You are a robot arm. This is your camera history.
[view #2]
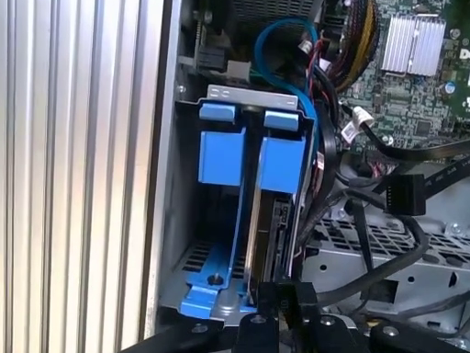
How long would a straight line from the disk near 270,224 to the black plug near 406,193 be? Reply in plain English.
The black plug near 406,193 lies at a distance from the disk near 270,224 of about 0.084 metres.
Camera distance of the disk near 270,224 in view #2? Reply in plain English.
The depth at the disk near 270,224 in view #2 is 0.190 metres.
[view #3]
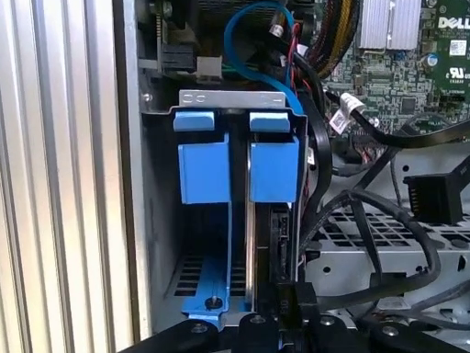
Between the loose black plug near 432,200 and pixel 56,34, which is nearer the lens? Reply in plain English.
Measured from the camera, the closer of pixel 56,34 and the loose black plug near 432,200 is the loose black plug near 432,200.
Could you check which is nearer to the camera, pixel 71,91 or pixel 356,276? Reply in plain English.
In the comparison between pixel 71,91 and pixel 356,276, the closer to the camera is pixel 356,276.
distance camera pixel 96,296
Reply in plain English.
Pixel 96,296 is at a depth of 0.333 metres.
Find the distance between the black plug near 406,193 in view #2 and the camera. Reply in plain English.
In camera coordinates, the black plug near 406,193 in view #2 has a depth of 0.119 metres.
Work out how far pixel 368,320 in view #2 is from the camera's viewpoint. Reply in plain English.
Pixel 368,320 in view #2 lies at roughly 0.229 metres from the camera.
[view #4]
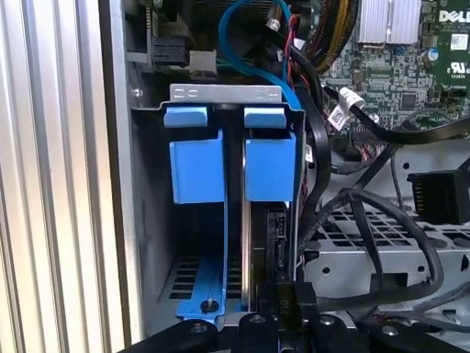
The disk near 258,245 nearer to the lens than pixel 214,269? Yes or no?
Yes
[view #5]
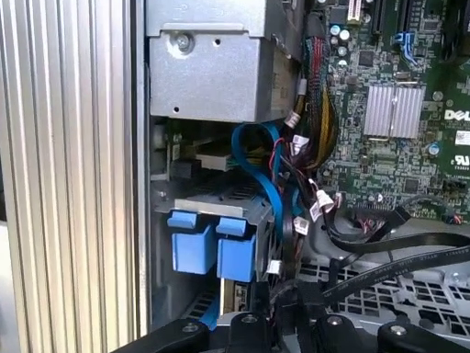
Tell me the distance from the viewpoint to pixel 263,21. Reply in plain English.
Pixel 263,21 sits 0.183 metres from the camera.
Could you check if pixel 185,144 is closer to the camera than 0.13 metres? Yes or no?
No
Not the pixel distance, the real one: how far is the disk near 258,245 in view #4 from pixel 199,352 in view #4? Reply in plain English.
Between the disk near 258,245 in view #4 and pixel 199,352 in view #4, the distance is 0.064 metres.
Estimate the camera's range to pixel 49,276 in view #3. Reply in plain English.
The z-distance from the camera to pixel 49,276 in view #3 is 0.329 metres.
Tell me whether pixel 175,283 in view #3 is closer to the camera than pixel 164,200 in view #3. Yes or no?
No
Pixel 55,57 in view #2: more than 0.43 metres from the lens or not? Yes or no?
No
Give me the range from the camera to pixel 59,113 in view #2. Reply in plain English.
Pixel 59,113 in view #2 sits 0.344 metres from the camera.
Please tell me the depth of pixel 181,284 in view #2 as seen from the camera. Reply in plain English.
The camera is separated from pixel 181,284 in view #2 by 0.221 metres.
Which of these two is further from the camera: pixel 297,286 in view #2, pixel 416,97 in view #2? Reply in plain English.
When pixel 297,286 in view #2 and pixel 416,97 in view #2 are compared by camera distance, the farther is pixel 416,97 in view #2.
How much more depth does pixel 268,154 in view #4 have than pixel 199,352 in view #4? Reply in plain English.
The additional distance from the camera to pixel 268,154 in view #4, beyond pixel 199,352 in view #4, is 0.042 metres.
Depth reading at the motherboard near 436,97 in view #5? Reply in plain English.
Seen from the camera, the motherboard near 436,97 in view #5 lies at a depth of 0.292 metres.
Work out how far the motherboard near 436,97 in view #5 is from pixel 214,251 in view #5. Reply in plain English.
Going straight from the motherboard near 436,97 in view #5 to pixel 214,251 in view #5 covers 0.220 metres.
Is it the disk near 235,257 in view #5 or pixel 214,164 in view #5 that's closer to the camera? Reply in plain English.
Between the disk near 235,257 in view #5 and pixel 214,164 in view #5, the one that comes first in depth is the disk near 235,257 in view #5.
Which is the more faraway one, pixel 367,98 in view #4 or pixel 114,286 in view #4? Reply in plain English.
Given pixel 367,98 in view #4 and pixel 114,286 in view #4, the farther one from the lens is pixel 114,286 in view #4.
